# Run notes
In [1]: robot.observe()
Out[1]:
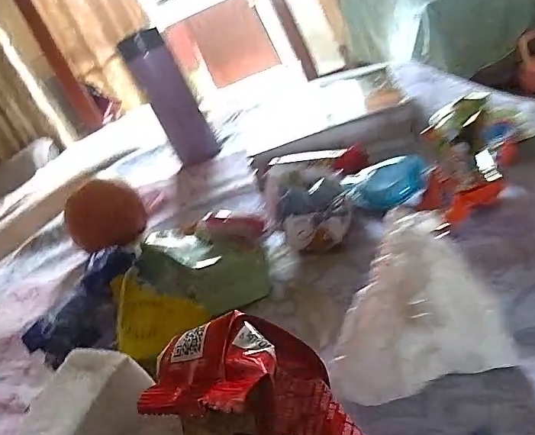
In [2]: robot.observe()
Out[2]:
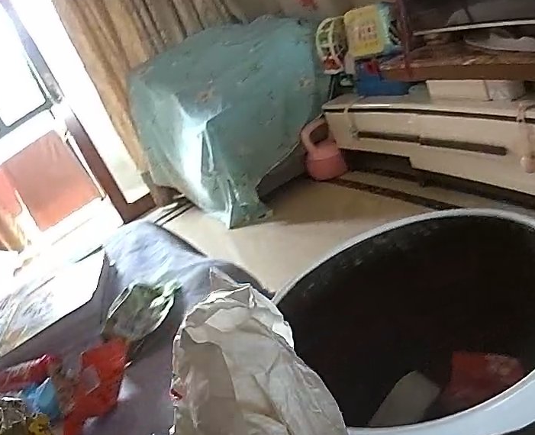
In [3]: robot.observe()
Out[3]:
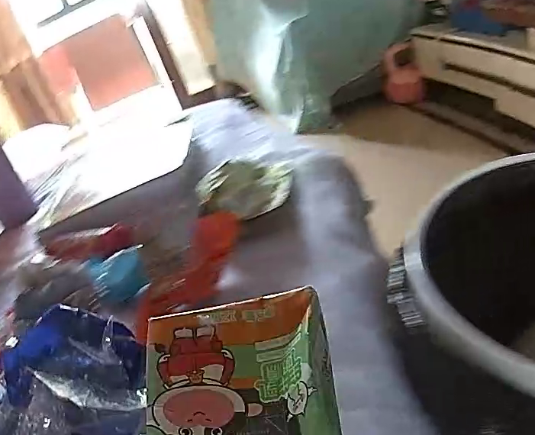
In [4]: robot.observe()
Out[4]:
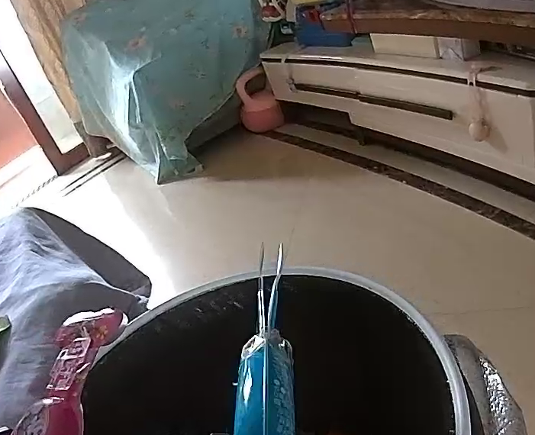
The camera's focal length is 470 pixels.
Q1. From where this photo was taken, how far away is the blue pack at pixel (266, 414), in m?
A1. 0.096 metres

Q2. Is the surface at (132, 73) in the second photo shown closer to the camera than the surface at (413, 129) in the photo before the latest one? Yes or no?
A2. No

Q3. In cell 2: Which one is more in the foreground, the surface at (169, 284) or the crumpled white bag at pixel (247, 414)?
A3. The crumpled white bag at pixel (247, 414)

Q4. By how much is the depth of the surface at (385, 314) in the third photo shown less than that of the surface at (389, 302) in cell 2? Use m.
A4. 0.111 metres

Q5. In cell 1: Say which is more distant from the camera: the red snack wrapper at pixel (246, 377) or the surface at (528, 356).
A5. The surface at (528, 356)

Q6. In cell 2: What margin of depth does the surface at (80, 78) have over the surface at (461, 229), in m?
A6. 2.151 metres

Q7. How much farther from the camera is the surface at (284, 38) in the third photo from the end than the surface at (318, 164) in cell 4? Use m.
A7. 0.462 metres

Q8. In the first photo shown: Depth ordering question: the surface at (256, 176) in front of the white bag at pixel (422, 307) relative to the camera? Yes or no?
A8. No

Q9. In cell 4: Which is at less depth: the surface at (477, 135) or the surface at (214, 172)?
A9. The surface at (477, 135)

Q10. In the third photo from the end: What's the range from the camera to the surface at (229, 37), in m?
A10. 2.105 metres

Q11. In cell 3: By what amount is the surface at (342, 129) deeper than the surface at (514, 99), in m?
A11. 0.488 metres

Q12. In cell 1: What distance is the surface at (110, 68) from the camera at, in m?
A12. 3.512 metres

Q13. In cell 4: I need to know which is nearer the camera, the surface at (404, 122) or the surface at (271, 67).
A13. The surface at (404, 122)

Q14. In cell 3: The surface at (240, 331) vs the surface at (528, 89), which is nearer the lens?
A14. The surface at (240, 331)

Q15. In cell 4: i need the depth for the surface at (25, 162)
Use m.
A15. 3.083 metres

